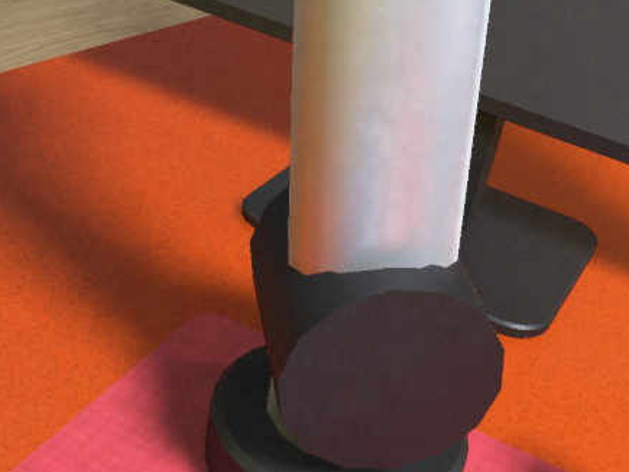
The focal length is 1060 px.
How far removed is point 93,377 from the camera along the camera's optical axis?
548 millimetres

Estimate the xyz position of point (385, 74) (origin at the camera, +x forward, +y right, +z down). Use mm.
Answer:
(375, 25, -57)

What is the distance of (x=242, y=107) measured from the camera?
864 mm

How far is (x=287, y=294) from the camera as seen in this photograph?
0.438 m

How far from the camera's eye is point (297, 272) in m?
0.442

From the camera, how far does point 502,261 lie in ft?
2.314

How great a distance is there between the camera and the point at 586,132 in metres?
0.657

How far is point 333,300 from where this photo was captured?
412 millimetres

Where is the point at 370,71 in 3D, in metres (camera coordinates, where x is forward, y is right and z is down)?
(0.376, 0.020, -0.058)

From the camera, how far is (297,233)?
435mm

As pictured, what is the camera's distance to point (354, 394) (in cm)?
43.2
